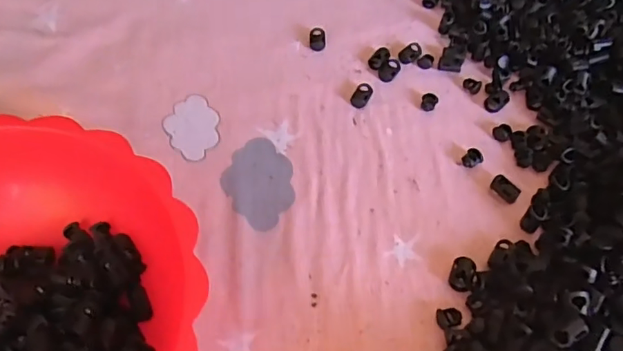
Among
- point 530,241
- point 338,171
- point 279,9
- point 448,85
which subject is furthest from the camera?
point 279,9

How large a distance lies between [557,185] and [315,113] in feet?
0.605

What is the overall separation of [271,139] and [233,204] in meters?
0.065

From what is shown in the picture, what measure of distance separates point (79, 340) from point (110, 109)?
20.5cm

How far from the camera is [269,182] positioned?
37.7 cm

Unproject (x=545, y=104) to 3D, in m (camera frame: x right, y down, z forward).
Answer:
(0.185, -0.056, 0.411)

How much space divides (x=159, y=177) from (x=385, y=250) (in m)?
0.151

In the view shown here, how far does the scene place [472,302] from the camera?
319 millimetres

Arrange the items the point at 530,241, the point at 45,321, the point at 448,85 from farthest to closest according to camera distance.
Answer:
the point at 448,85 > the point at 530,241 > the point at 45,321

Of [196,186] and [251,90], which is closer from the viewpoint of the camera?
[196,186]

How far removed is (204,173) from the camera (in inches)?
15.13

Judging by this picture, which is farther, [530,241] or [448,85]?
[448,85]

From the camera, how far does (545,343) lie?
0.924 feet

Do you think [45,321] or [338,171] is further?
[338,171]

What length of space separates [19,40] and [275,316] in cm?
35.5

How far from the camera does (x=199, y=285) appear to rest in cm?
25.9

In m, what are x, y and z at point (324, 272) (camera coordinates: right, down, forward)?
(0.008, 0.062, 0.333)

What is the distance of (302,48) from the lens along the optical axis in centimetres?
46.6

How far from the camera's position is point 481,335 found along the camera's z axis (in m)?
0.299

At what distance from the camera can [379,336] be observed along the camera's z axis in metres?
0.309

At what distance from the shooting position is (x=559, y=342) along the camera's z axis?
278 millimetres

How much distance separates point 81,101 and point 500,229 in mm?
336

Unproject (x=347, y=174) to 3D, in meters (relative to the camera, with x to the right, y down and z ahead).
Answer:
(0.026, -0.001, 0.382)
